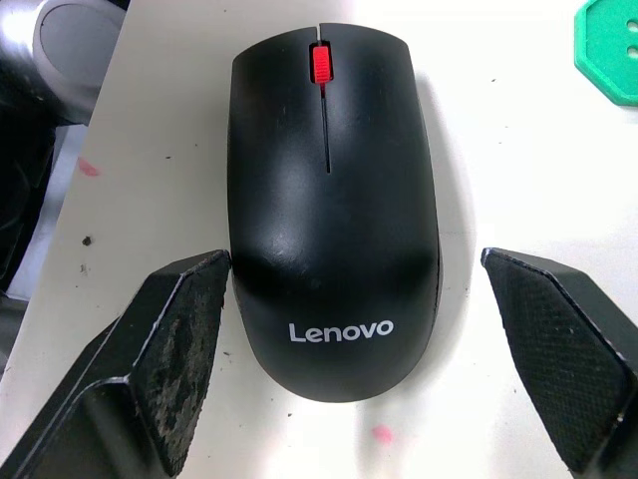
(1) Please tell me whether point (92, 62) or point (77, 166) is farther from the camera.
Solution: Point (92, 62).
(2) Give the pixel coordinates of the mouse cover.
Solution: (333, 289)
(3) Checking: how far is point (189, 100) from point (449, 161)? Round it. Write numbers in words.
Solution: Nine centimetres.
